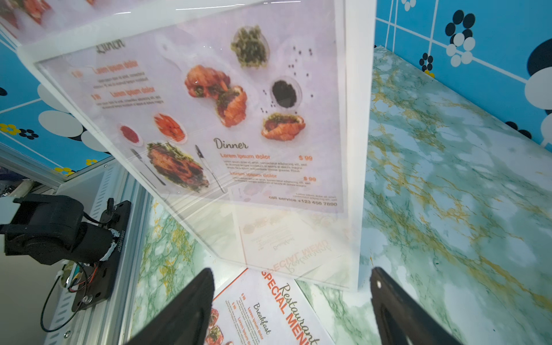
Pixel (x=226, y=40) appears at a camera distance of 10.0 cm.
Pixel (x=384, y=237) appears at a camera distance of 28.3 cm.
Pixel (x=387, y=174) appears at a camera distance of 33.3 cm.
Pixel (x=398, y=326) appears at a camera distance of 7.1 cm.
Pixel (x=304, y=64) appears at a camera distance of 9.9 cm.
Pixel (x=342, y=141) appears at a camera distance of 11.9 cm.
